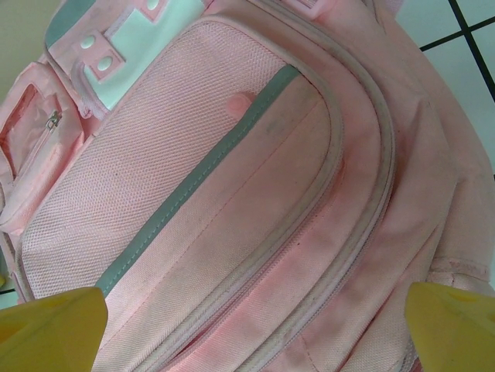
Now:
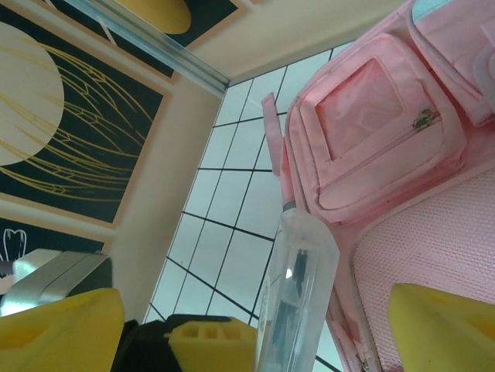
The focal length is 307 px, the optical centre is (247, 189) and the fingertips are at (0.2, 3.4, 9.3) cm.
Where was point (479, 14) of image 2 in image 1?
[81, 38]
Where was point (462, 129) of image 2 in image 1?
[80, 123]
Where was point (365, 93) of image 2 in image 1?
[32, 116]
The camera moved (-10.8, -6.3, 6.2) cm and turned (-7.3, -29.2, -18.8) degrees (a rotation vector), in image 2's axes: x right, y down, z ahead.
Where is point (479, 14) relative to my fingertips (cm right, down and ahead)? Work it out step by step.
In image 1: (81, 38)
Lens distortion: small
With the camera's turn undone = (81, 38) rotated by (7.3, 29.2, 18.8) degrees = (304, -18)
Parallax in x = 304 - 479 = -175 px
Pixels from centre = 304 - 247 = 57 px
Depth = (focal length · move right - pixels from centre · move ahead) / parallax = (307 · (-10.8) - 57 · 6.2) / (-175) = (-3315.6 - 353.4) / (-175) = -3669 / (-175) = 21.0 cm
Right of the camera ≈ 16.0 cm
Down from the camera ≈ -12.1 cm
From the fingertips = (right, down, depth) - fingertips = (16.0, -12.1, 21.0) - (0.2, 3.4, 9.3) = (15.8, -15.5, 11.7) cm
Between the fingers? no
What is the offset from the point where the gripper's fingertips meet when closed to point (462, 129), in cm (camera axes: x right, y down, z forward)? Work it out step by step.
In image 1: (80, 123)
Lens distortion: small
With the camera's turn undone = (80, 123) rotated by (7.3, 29.2, 18.8) degrees = (279, 67)
Parallax in x = 279 - 462 = -183 px
Pixels from centre = 279 - 247 = 32 px
Depth = (focal length · move right - pixels from centre · move ahead) / parallax = (307 · (-10.8) - 32 · 6.2) / (-183) = (-3315.6 - 198.4) / (-183) = -3514 / (-183) = 19.2 cm
Right of the camera ≈ 13.7 cm
Down from the camera ≈ -3.8 cm
From the fingertips = (right, down, depth) - fingertips = (13.7, -3.8, 19.2) - (0.2, 3.4, 9.3) = (13.5, -7.2, 9.9) cm
Between the fingers? no
